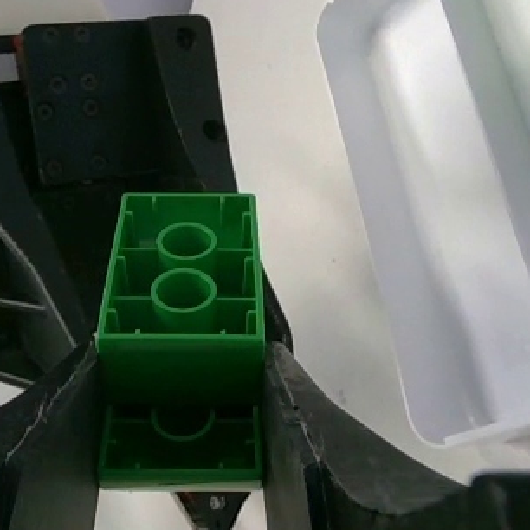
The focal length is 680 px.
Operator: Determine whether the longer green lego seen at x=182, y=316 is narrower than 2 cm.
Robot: No
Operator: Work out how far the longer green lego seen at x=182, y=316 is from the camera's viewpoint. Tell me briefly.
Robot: About 13.2 cm from the camera.
